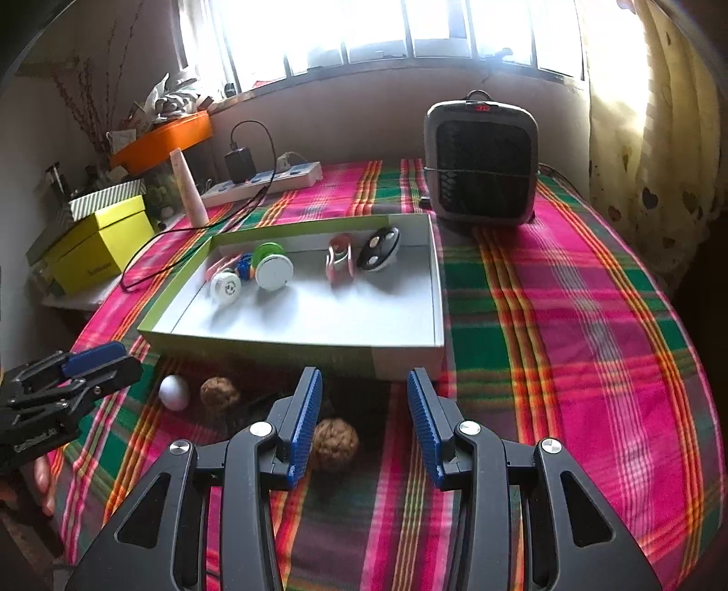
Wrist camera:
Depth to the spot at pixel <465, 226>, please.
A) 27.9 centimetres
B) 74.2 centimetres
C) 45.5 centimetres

A

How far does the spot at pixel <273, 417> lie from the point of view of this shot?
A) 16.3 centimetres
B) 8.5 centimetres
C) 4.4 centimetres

B

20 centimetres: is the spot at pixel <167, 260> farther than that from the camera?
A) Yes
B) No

A

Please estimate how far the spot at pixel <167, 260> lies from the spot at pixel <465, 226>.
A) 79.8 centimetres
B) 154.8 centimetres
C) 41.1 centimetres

C

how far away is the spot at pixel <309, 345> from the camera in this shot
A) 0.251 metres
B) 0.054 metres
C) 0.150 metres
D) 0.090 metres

C

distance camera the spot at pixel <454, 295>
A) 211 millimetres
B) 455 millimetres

A

